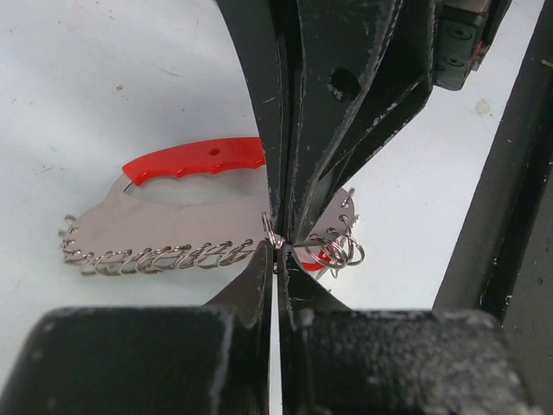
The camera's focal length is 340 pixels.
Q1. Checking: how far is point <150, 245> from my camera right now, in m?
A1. 0.176 meters

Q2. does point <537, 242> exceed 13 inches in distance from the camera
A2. no

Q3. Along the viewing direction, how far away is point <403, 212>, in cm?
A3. 22.1 centimeters

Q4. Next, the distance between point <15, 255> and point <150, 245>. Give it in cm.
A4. 9.2 centimeters

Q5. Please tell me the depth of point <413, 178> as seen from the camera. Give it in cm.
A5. 22.7 centimeters

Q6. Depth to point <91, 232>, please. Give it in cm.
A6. 19.1 centimeters

